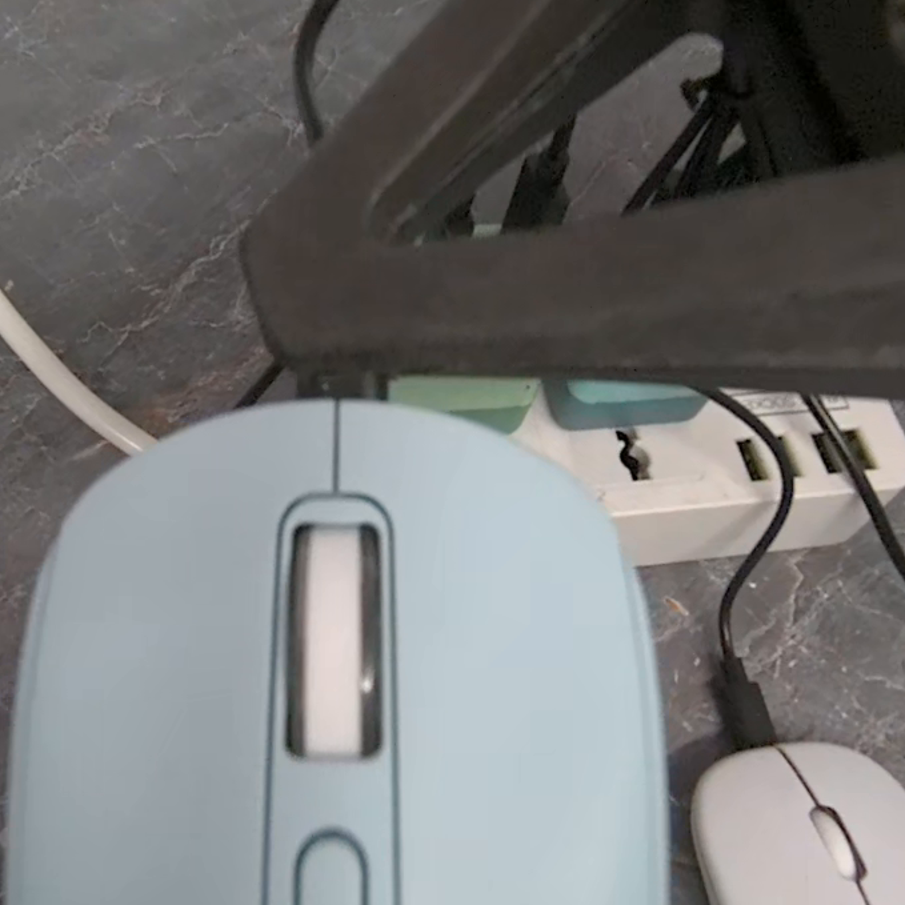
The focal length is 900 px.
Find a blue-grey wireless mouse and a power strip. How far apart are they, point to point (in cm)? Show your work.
Blue-grey wireless mouse: pixel (339, 904), depth ≈ 6.6 cm
Power strip: pixel (685, 481), depth ≈ 22.9 cm
Gap across the image ≈ 9.6 cm
Depth gap = 22.9 - 6.6 = 16.3 cm
Distance = √(gap across the image² + depth gap²) = √(9.6² + 16.3²) = 18.9 cm
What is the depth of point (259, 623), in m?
0.075
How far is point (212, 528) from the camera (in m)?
0.080
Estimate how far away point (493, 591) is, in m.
0.077
